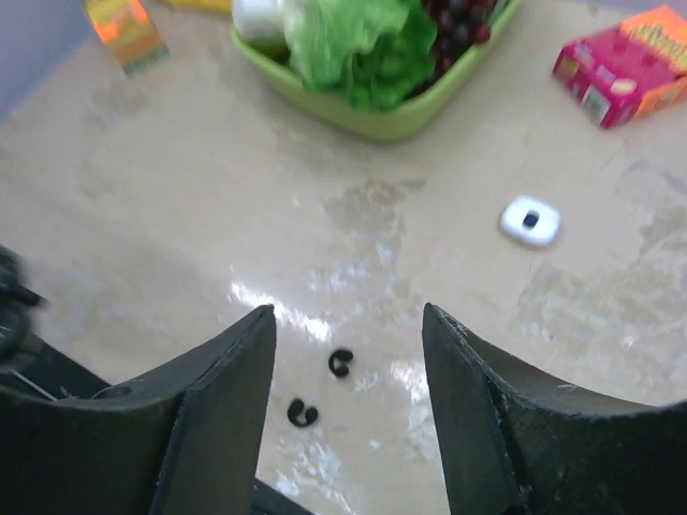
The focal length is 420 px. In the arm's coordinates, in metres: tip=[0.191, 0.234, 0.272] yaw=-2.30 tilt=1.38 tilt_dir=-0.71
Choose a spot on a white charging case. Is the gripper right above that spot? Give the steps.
White charging case: at (530, 220)
Where the gripper would land: (383, 422)
Gap right in the image: about 0.153 m
Gap up in the image: about 0.178 m
Image right, in the arm's axes = (cos(yaw), sin(yaw)) = (cos(-2.30), sin(-2.30)) = (-0.666, -0.746)
Image up, in the arm's axes = (-sin(yaw), cos(yaw)) = (0.746, -0.666)
Move = gap right * image right + gap up * image up = 0.153 * (-0.666, -0.746) + 0.178 * (0.746, -0.666) = (0.031, -0.233) m
Goal = tip + move = (0.191, 0.234) + (0.031, -0.233) = (0.222, 0.001) m
Length of the move = sqrt(0.031^2 + (-0.233)^2) = 0.235 m
Lined up (within 0.02 m)? 0.235 >= 0.02, so no
